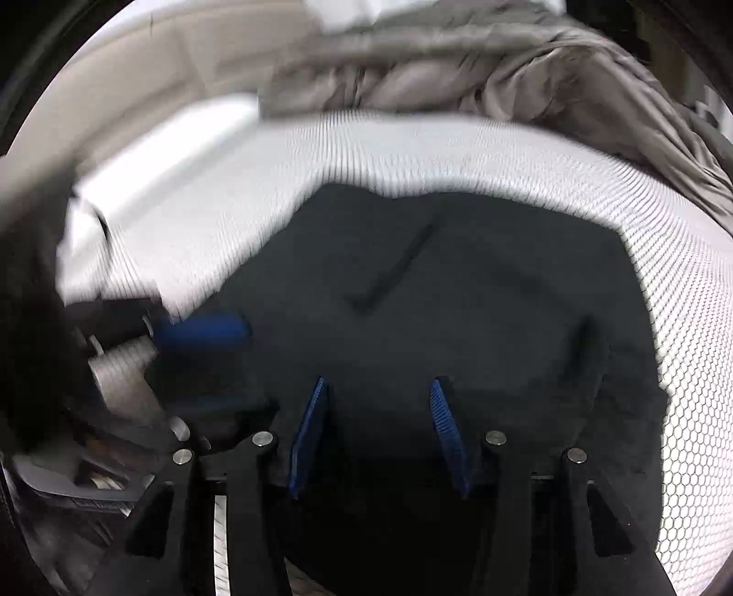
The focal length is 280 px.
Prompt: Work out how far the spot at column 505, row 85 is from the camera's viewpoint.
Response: 16.3 in.

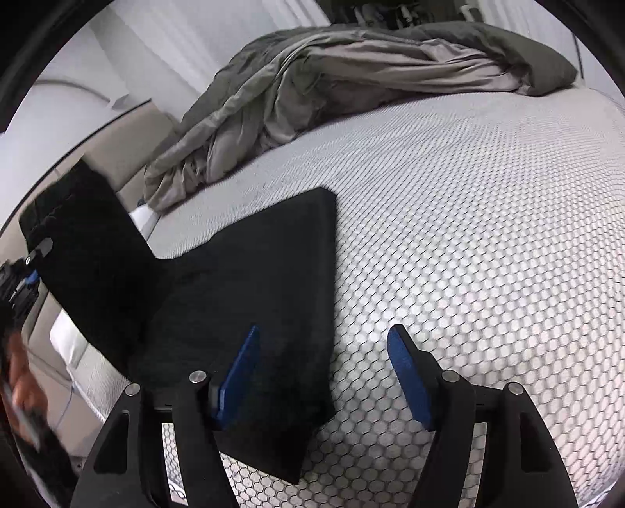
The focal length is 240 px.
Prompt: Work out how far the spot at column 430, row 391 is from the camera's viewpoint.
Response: 2.5 in.

